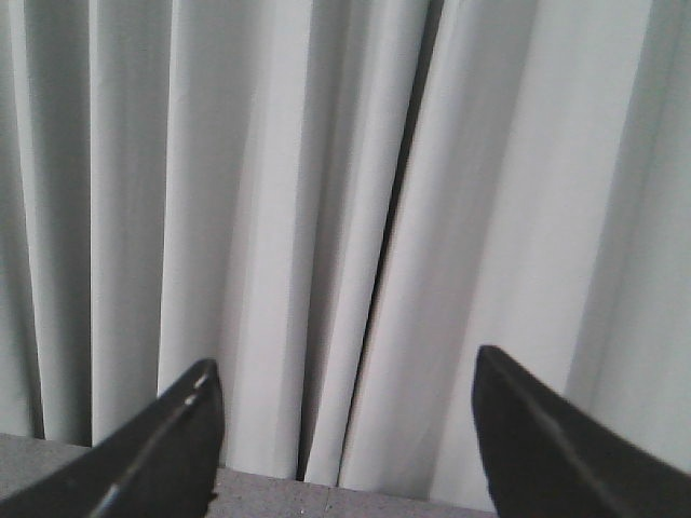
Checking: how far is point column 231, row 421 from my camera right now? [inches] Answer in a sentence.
The range from the camera to point column 231, row 421 is 26.9 inches.
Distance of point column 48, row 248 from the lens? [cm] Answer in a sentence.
From the lens, point column 48, row 248 is about 64.0 centimeters away.
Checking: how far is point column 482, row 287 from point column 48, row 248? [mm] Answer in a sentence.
The actual distance between point column 482, row 287 and point column 48, row 248 is close to 520 millimeters.
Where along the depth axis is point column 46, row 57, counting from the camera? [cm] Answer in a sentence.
The estimated depth of point column 46, row 57 from the camera is 59.4 centimeters.
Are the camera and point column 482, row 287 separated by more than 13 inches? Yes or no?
Yes.
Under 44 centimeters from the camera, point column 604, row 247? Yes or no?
No.
